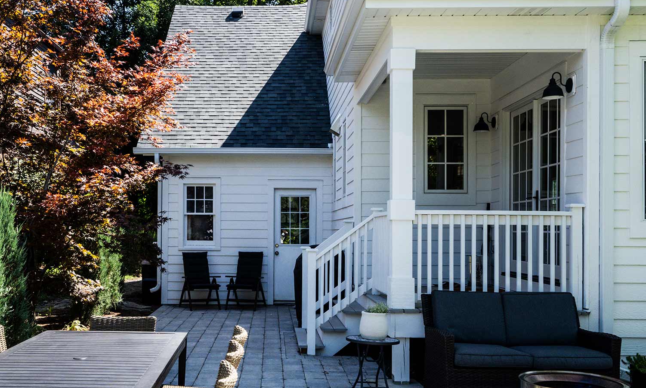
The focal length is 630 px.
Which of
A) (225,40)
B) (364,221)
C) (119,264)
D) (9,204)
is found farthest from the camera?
(225,40)

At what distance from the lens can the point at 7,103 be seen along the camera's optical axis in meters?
6.17

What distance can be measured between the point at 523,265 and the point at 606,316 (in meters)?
1.58

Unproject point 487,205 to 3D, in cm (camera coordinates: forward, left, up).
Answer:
(851, -220, -16)

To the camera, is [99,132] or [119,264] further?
[119,264]

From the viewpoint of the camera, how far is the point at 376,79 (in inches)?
289

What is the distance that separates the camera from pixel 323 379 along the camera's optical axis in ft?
19.9

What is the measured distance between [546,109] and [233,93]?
7173 millimetres

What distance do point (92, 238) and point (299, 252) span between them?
18.0 feet

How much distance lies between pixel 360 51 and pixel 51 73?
3.60 meters

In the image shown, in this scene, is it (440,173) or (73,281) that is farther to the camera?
(440,173)

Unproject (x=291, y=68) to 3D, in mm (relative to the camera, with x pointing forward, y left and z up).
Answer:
(13650, 695, 2712)

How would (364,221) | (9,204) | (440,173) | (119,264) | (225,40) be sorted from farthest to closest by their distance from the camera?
(225,40)
(119,264)
(440,173)
(364,221)
(9,204)

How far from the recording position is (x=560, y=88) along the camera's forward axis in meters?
6.55

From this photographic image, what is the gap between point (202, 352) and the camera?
703 centimetres

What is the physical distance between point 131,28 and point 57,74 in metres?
15.6

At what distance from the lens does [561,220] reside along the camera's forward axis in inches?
245

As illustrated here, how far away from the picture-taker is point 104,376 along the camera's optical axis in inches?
117

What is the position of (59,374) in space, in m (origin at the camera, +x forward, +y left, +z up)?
(2.98, 1.29, -0.88)

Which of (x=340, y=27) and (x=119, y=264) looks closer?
(x=340, y=27)

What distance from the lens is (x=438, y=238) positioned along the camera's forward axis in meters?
6.06

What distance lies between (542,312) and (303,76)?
8833mm

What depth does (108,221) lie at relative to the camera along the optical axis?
6712mm
